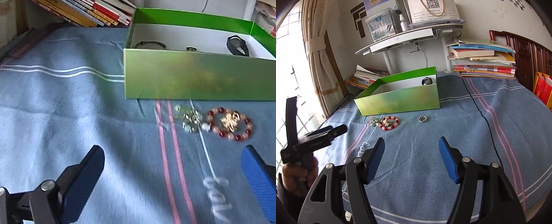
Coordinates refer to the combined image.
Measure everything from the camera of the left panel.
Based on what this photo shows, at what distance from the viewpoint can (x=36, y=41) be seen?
39.9 cm

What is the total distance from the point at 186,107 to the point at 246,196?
13.4 cm

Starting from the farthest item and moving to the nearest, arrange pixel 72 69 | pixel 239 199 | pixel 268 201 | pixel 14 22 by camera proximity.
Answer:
1. pixel 14 22
2. pixel 72 69
3. pixel 239 199
4. pixel 268 201

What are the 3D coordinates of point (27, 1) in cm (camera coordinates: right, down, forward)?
(-30.0, -26.7, 37.3)

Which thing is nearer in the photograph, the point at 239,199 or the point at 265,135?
the point at 239,199

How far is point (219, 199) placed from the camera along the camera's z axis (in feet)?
0.498

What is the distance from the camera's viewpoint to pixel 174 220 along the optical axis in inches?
5.52

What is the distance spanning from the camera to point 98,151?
0.363 feet

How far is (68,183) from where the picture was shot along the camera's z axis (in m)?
0.078

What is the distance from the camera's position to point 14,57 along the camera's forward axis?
344 mm

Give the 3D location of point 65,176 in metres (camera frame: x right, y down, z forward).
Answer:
(-0.035, 0.031, 0.083)

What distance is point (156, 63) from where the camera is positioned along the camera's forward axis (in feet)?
0.704

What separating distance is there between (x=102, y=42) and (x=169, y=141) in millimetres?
278

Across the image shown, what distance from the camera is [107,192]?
0.530 feet

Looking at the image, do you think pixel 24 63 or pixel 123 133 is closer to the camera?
pixel 123 133

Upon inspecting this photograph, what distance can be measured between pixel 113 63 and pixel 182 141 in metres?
0.188

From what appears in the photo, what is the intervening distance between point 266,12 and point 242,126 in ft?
1.279
